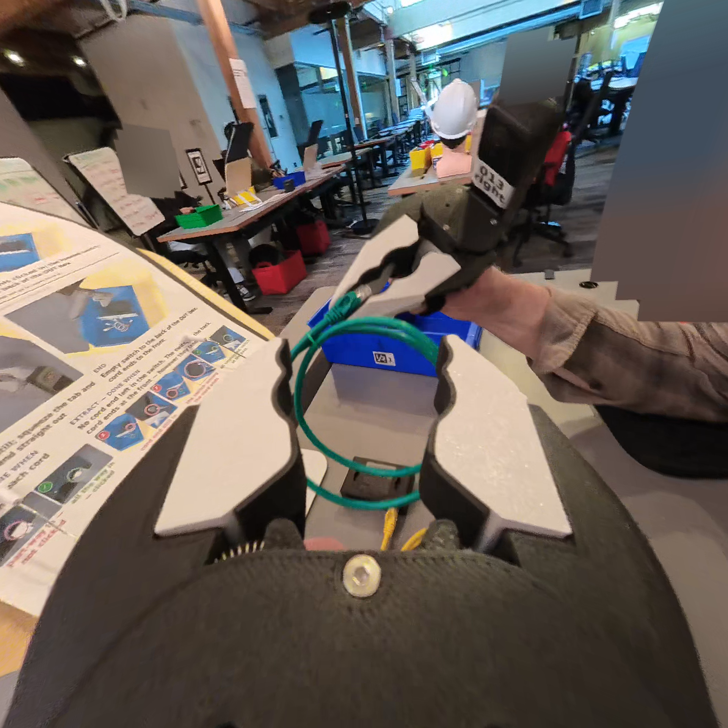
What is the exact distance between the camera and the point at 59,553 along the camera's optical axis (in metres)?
0.208

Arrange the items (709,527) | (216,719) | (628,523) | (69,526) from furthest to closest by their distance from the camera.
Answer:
1. (709,527)
2. (69,526)
3. (628,523)
4. (216,719)

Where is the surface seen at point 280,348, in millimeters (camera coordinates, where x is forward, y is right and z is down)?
(116, -32, -6)

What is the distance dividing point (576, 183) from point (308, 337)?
187.37 inches

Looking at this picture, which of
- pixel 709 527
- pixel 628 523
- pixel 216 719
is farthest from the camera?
pixel 709 527

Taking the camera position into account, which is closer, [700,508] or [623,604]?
[623,604]

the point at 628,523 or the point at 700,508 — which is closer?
the point at 628,523

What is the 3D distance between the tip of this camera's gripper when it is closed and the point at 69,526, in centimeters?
25.6

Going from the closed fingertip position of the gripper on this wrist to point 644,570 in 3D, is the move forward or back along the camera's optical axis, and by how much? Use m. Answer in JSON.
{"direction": "back", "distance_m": 0.089}

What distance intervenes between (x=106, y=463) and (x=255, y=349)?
0.177 metres

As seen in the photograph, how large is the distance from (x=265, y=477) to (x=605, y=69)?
7415 millimetres

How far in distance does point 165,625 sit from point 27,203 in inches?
60.91

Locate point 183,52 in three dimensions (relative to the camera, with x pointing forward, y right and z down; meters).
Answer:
(4.996, -2.955, -5.088)

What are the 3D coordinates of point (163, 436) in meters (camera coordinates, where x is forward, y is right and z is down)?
(0.079, -0.052, 0.019)

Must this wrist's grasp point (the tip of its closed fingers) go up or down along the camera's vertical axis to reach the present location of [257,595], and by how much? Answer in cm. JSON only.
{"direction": "down", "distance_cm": 4.6}

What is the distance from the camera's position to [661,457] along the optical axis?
1.132ft

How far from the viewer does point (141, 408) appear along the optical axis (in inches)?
11.04

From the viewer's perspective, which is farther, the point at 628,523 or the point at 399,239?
the point at 399,239

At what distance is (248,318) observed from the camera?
397mm

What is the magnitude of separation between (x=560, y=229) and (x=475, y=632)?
3.222 meters

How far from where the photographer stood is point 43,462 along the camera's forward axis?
229 millimetres

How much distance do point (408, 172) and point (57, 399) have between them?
233.4 cm

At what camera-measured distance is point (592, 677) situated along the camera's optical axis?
0.039 meters

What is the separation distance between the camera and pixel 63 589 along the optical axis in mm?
51

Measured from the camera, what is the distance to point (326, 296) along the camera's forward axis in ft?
2.929

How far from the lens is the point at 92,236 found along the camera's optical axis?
34.8 centimetres

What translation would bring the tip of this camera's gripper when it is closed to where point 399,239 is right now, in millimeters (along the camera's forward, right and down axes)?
(100, 28, -88)
